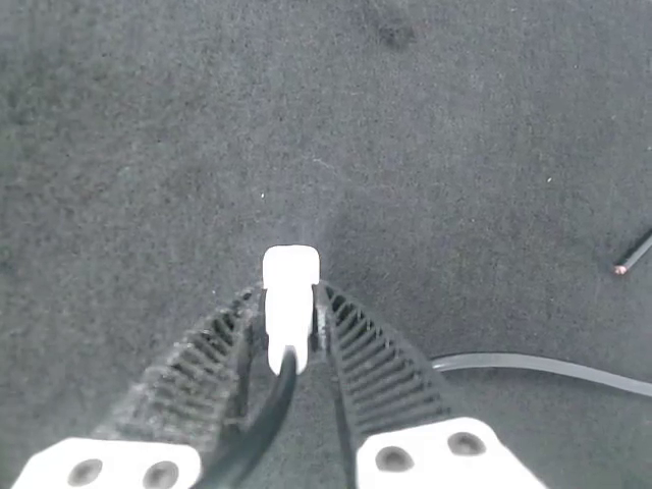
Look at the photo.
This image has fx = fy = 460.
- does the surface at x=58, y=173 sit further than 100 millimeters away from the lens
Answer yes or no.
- Yes
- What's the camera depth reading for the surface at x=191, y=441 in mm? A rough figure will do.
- 80 millimeters
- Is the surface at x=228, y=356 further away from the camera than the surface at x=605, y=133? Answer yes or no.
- No
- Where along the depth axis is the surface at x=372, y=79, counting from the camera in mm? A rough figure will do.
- 169 millimeters
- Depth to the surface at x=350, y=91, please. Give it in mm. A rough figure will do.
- 168 millimeters
